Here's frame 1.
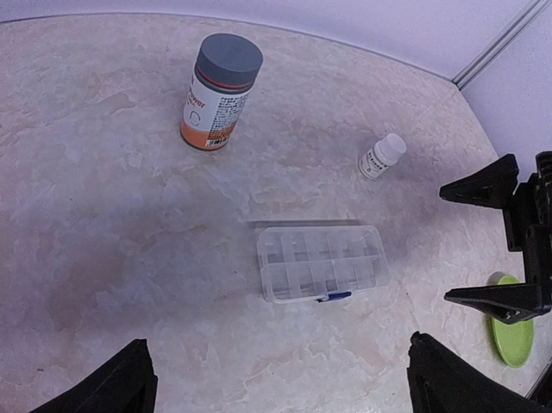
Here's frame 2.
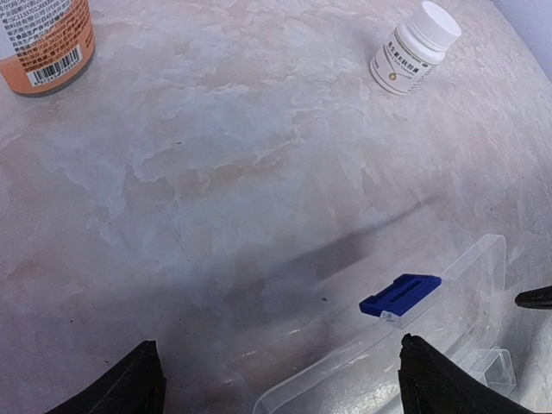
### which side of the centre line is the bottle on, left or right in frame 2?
Right.

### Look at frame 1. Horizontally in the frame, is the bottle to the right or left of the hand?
Right.

